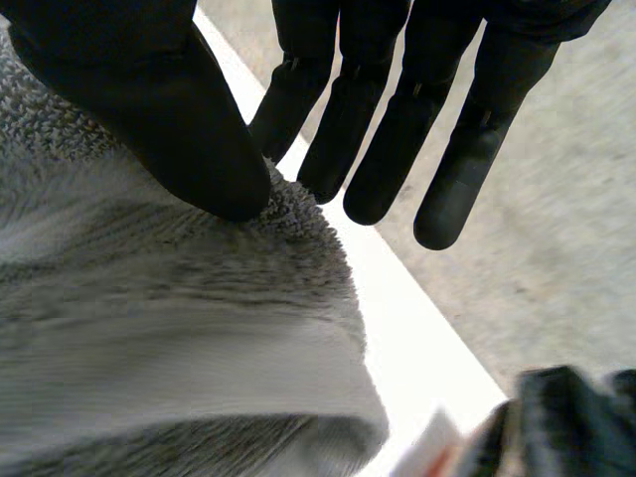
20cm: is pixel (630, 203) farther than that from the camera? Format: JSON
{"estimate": true}

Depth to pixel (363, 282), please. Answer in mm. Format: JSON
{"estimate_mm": 469}

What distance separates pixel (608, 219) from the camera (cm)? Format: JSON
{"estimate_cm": 45.4}

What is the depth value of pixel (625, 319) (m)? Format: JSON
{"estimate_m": 0.467}

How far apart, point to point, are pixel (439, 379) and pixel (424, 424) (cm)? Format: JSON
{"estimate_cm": 8.7}

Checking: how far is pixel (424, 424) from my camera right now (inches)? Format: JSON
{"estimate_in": 14.3}

